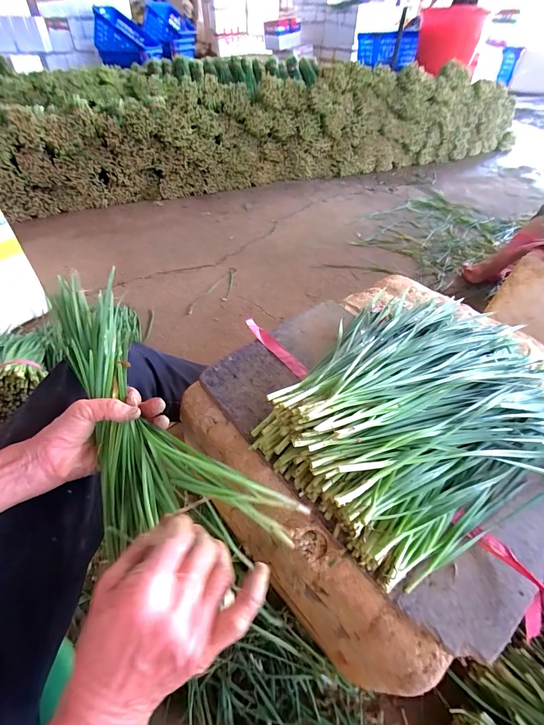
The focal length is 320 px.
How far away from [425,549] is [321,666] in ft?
1.059

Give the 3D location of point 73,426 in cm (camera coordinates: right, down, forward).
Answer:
(-20.0, 6.6, 31.2)

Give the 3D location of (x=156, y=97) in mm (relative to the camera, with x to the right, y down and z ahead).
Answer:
(-714, -1611, 2019)

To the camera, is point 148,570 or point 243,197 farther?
point 243,197

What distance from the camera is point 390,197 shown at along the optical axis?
1749 mm

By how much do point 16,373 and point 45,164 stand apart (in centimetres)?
130.9

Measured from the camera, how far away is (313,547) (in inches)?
13.93

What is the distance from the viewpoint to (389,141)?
1.978 metres

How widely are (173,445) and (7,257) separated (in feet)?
2.952

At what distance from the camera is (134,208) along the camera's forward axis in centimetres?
163.5

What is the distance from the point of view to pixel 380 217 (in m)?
1.599

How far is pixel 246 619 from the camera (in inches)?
8.05

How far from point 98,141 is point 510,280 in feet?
5.547

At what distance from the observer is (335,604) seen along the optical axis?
0.346 metres

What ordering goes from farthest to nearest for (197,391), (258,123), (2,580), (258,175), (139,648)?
(258,175)
(258,123)
(197,391)
(2,580)
(139,648)

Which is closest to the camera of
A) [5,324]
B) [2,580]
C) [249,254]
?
[2,580]

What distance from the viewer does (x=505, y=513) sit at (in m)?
0.364

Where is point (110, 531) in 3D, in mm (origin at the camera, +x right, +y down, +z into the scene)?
(-139, 145, 263)

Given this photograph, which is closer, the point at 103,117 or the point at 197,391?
the point at 197,391

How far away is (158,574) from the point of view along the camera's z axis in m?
0.199

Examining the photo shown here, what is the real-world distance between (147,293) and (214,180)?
96.2cm

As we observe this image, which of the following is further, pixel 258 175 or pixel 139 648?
pixel 258 175

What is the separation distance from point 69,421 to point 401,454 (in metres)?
0.334
